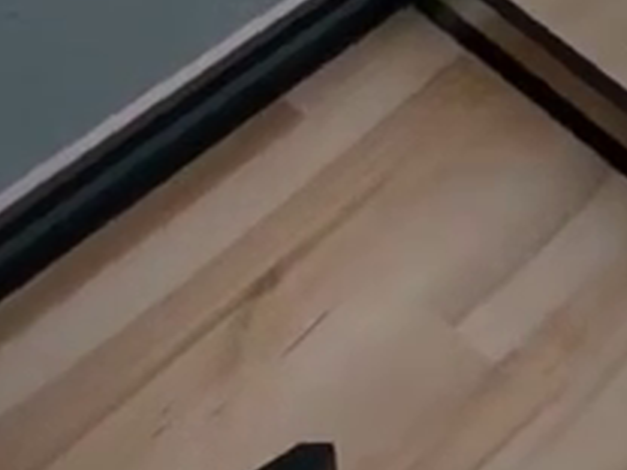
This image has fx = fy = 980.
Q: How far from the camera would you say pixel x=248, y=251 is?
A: 41.1cm
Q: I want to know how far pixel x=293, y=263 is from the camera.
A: 40.6cm
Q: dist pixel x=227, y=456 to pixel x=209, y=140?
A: 14.0cm
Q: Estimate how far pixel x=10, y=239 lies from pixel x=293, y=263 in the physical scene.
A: 10.7cm
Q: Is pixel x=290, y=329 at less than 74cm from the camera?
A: yep
